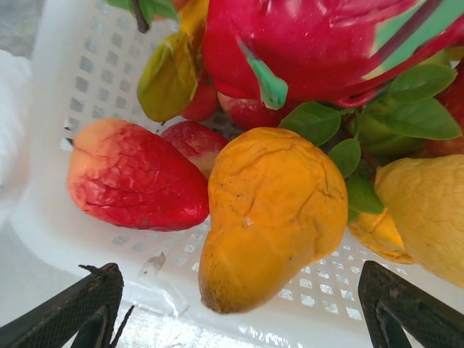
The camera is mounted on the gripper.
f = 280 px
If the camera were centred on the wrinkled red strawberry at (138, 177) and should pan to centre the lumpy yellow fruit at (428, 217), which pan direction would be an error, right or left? Left
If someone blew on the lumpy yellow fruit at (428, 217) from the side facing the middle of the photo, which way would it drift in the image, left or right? Right
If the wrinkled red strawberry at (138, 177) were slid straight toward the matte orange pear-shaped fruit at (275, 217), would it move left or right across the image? Right
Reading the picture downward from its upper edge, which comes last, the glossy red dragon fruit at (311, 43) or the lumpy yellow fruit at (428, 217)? The lumpy yellow fruit
